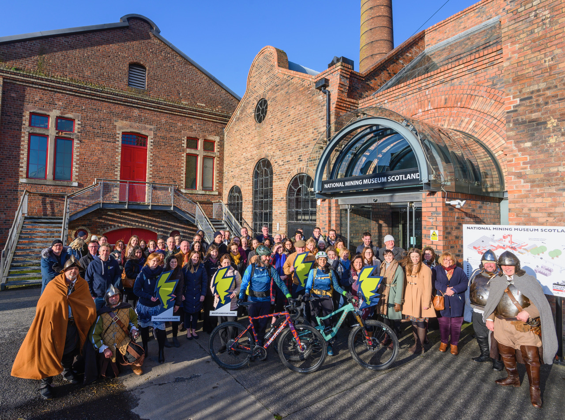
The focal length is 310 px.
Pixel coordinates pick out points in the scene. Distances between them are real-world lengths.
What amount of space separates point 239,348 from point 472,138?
6.69 metres

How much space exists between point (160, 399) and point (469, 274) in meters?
5.21

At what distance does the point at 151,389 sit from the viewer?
3902mm

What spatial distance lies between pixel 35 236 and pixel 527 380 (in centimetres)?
1400

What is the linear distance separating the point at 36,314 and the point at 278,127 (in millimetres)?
9712

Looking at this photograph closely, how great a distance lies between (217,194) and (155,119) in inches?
182

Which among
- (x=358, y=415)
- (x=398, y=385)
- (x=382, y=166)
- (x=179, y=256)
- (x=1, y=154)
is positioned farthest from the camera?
(x=1, y=154)

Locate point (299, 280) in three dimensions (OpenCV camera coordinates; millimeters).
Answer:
(300, 1274, 5680)

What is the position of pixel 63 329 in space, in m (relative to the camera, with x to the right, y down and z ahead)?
(-2.63, 1.43, 3.76)

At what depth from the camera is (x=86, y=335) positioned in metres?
4.00

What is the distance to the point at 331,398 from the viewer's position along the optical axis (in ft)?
12.2

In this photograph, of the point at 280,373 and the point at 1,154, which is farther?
the point at 1,154

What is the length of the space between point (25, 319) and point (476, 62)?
11.4 meters

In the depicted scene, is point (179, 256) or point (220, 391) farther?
point (179, 256)

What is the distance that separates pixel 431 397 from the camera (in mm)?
3738

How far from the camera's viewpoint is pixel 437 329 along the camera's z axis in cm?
613

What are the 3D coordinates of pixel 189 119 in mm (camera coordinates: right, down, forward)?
(-4728, -4605, 15844)

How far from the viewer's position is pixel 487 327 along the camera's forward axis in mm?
4102

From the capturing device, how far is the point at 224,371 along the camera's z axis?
14.3 feet

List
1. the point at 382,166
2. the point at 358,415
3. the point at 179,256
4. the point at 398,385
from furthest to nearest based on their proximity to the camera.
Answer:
the point at 382,166 → the point at 179,256 → the point at 398,385 → the point at 358,415

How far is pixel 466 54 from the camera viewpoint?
993 cm

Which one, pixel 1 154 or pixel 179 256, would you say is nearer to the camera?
pixel 179 256

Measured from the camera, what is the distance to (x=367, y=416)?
3381 millimetres
